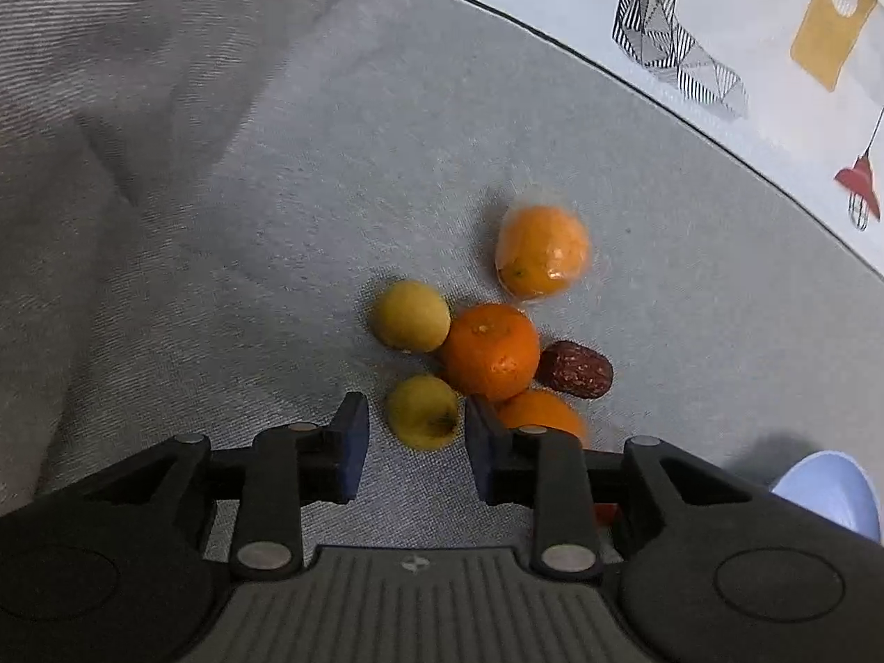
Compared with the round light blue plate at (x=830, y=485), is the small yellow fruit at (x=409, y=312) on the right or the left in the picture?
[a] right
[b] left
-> [b]
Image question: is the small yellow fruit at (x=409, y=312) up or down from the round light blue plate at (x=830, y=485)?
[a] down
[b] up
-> [b]
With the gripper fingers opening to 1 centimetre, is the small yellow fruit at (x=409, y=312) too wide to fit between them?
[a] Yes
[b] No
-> [a]
